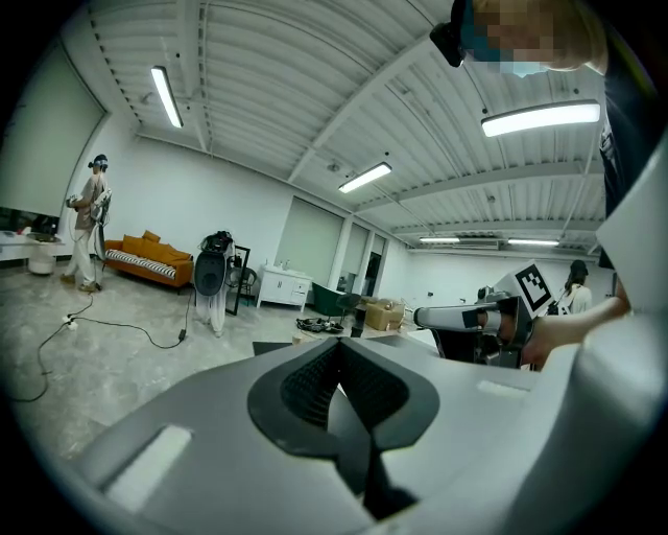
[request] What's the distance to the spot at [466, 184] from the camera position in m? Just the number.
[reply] 1.75
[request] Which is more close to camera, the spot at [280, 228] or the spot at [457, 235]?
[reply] spot at [280, 228]
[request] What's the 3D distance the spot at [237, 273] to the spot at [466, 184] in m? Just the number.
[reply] 3.94
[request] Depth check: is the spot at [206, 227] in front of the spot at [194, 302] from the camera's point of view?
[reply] Nope
